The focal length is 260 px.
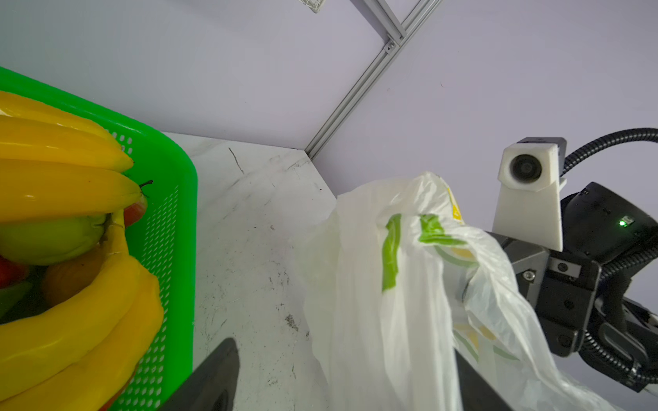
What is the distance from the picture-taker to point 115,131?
31.1 centimetres

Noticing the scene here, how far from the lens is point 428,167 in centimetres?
67.4

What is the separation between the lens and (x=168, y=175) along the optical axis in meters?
0.334

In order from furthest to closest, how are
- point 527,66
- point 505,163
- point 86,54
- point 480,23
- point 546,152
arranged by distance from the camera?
1. point 480,23
2. point 527,66
3. point 86,54
4. point 505,163
5. point 546,152

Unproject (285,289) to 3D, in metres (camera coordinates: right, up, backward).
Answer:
(-0.073, -0.132, -0.447)

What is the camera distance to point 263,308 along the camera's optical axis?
399 mm

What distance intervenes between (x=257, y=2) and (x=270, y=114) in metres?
0.240

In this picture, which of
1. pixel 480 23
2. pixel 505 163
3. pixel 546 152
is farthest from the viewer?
pixel 480 23

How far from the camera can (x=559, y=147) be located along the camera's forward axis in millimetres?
192

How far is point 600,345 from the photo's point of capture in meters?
0.206

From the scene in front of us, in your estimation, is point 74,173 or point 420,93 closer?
point 74,173

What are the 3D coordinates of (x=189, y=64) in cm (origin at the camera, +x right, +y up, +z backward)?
(-22.8, 21.7, -44.1)

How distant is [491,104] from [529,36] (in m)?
0.137

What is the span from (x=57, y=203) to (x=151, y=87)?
12.97 inches

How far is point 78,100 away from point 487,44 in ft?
2.382

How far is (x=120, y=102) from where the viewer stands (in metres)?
0.422

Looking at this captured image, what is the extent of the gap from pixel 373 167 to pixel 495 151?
0.994 feet

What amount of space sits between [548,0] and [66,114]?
787mm

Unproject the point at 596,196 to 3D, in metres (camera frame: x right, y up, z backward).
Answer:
(0.224, 0.007, -0.213)

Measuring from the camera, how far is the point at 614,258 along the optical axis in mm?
208

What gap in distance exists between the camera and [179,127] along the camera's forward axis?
51.6cm

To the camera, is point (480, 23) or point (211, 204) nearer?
point (211, 204)
